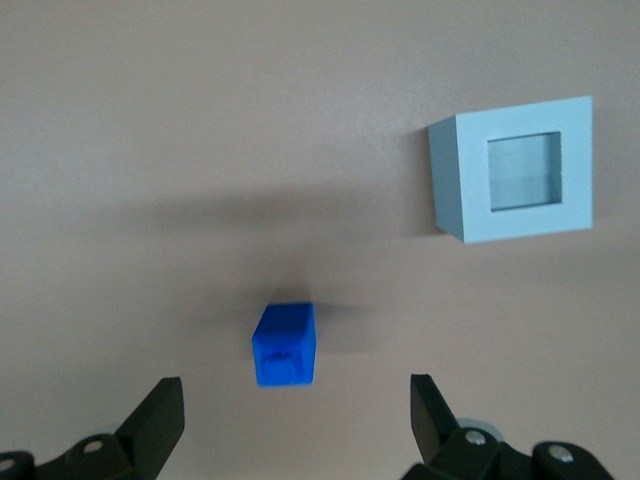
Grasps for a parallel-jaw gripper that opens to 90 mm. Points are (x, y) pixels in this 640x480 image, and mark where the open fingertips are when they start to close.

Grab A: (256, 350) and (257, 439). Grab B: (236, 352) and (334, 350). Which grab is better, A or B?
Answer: B

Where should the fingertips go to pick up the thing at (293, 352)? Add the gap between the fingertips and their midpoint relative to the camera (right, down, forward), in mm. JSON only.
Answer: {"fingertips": [[246, 351], [323, 346]], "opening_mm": 66, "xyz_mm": [-33, 92, 325]}

